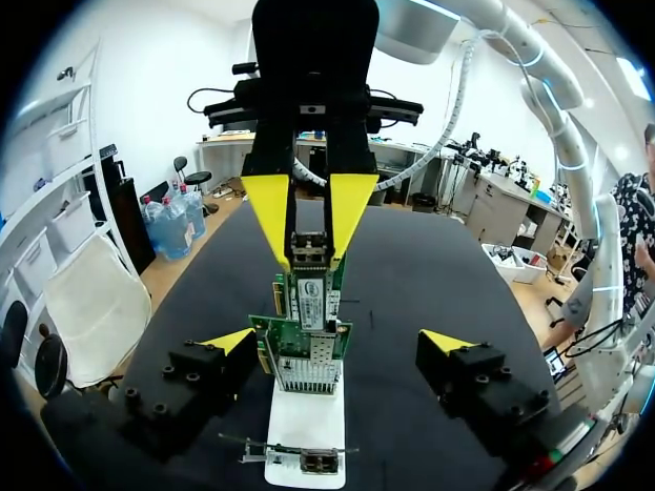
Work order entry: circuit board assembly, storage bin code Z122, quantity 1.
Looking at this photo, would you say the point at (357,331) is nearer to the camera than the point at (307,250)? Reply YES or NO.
NO.
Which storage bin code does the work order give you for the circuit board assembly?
Bin code Z122.
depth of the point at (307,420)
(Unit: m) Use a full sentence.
From where the picture was taken, the point at (307,420) is about 0.180 m away.
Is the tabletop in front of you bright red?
No, the tabletop is dark grey.
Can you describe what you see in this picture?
My black gripper with yellow fingertips is over a green circuit board assembly on a dark table, in a bright workshop with a white robot arm, shelves, water bottles and a person at the right.
